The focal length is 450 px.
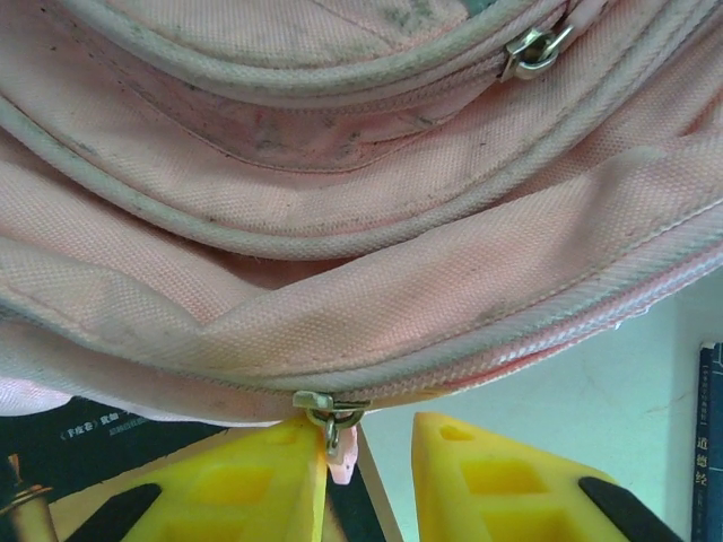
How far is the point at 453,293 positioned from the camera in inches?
2.84

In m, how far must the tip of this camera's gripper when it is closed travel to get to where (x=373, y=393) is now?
0.022

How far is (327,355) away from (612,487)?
4.6 centimetres

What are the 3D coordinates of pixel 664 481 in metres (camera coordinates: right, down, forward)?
(0.157, 0.109, 0.227)

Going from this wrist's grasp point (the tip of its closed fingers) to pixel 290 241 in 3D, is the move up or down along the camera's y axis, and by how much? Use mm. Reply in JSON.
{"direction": "up", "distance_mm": 42}

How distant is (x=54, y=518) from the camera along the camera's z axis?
15.6 centimetres

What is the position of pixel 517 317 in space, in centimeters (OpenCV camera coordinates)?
(2.4, 0.7, 6.9)

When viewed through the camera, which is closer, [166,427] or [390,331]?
[390,331]

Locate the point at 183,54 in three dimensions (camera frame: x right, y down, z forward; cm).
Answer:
(-3.9, -4.7, 9.5)

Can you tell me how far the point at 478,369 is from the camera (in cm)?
7.3

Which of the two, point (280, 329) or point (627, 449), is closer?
point (280, 329)

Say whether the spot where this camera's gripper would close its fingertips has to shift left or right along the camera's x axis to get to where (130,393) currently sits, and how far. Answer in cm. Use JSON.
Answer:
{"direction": "left", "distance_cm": 4.8}

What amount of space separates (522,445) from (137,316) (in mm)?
76

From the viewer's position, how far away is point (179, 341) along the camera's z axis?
0.246 feet

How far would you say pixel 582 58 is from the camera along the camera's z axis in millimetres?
85

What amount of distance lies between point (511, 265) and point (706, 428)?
0.243 m

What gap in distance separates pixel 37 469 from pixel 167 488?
136 millimetres

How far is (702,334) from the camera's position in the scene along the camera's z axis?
0.809ft

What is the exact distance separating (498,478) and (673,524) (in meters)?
0.227

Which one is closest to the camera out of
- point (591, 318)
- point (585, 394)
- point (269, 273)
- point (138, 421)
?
point (591, 318)

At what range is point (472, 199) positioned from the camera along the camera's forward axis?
0.088 metres

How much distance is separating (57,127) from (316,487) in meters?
0.100

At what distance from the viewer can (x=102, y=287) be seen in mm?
92

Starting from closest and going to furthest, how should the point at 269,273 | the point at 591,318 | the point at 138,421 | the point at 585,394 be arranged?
the point at 591,318, the point at 269,273, the point at 138,421, the point at 585,394

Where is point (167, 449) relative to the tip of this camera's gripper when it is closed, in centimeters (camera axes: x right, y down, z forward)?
(-7.6, 3.4, 7.4)

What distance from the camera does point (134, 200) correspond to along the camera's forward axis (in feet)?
0.346

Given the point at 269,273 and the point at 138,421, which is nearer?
the point at 269,273
